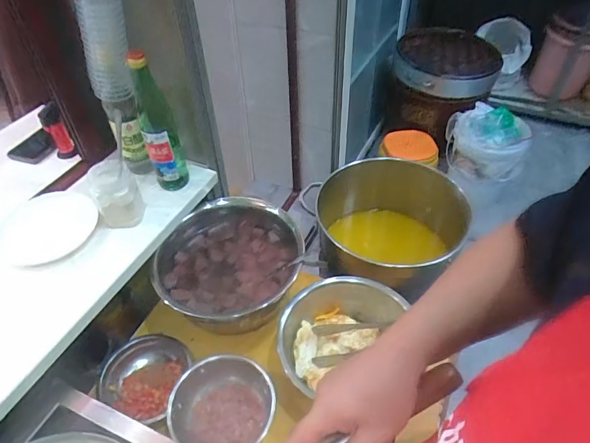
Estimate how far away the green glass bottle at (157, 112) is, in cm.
75.0
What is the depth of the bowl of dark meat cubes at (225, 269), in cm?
85.1
